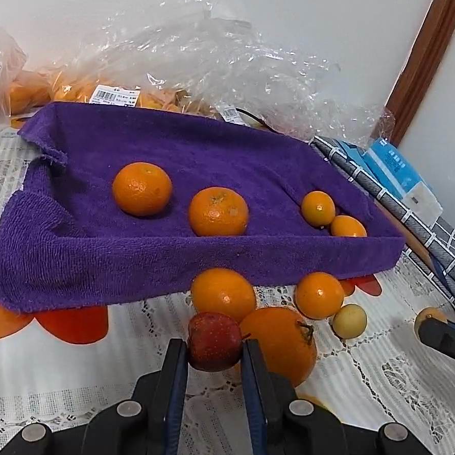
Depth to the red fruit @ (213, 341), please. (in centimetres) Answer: Roughly 10.8 centimetres.
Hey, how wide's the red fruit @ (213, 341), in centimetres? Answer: Roughly 1.9 centimetres.
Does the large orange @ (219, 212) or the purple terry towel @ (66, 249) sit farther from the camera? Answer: The large orange.
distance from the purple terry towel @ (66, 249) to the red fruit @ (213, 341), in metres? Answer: Roughly 0.074 metres.
